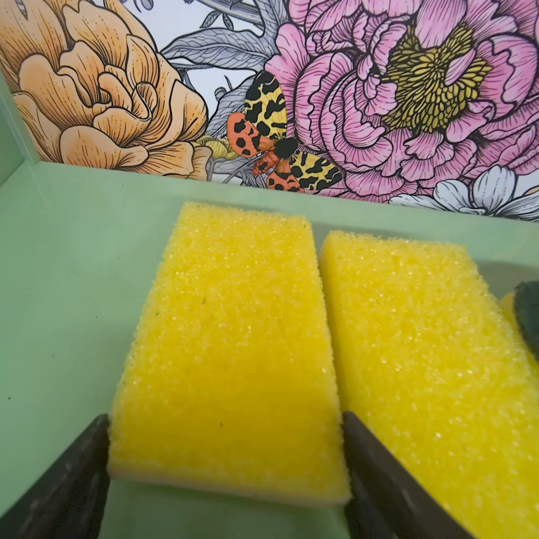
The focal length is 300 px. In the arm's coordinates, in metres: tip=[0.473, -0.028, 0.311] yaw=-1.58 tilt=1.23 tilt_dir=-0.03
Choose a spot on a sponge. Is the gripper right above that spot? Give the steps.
Sponge: pixel (227, 405)
Spot straight below the gripper: (224, 435)
Error right in the picture ≈ 0.001 m
Error up in the picture ≈ 0.005 m
Picture right, in the arm's axes = (cos(yaw), sin(yaw)) = (cos(-1.58), sin(-1.58)) = (-0.009, -1.000)
Picture up, in the arm's axes = (-sin(yaw), cos(yaw)) = (1.000, -0.009)
Move = error right × picture right + error up × picture up = 0.001 × (-0.009, -1.000) + 0.005 × (1.000, -0.009) = (0.005, -0.001) m
Goal = tip + move = (0.473, -0.028) + (0.005, -0.001) = (0.478, -0.029) m
Length of the move = √(0.005² + (-0.001)²) = 0.005 m
Lined up (within 0.02 m)? 0.005 < 0.02, so yes
